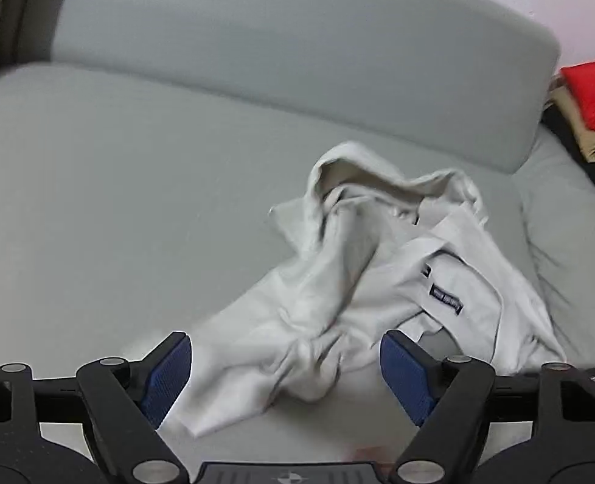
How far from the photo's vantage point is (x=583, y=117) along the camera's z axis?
23.36 inches

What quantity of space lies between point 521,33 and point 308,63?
1.123 feet

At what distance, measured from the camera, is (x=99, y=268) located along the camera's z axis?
36.0 cm

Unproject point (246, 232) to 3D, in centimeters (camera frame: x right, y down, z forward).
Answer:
(-4.9, -0.9, 43.5)

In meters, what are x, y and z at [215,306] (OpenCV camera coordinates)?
(-0.067, 0.053, 0.364)

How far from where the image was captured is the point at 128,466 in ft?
0.20

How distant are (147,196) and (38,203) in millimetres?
114

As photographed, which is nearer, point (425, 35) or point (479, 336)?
point (479, 336)

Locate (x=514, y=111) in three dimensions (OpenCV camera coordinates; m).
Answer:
(0.344, -0.205, 0.636)

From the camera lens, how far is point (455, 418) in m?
0.07

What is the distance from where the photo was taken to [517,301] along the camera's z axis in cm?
35.1

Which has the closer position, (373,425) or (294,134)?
(373,425)

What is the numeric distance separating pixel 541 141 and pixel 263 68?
1.555 ft

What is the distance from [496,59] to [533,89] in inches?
3.23

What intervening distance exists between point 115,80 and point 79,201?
261 mm

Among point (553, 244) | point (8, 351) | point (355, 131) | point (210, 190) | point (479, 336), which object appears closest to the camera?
point (8, 351)

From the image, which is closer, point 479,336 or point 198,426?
point 198,426

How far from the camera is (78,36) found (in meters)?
0.59

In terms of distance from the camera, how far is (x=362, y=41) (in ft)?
1.97

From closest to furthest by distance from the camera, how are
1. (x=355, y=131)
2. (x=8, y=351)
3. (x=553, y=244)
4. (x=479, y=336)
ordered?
(x=8, y=351) < (x=479, y=336) < (x=553, y=244) < (x=355, y=131)

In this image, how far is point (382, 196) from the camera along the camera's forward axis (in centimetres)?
43.5

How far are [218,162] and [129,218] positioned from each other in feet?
0.44

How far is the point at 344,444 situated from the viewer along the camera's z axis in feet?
0.99
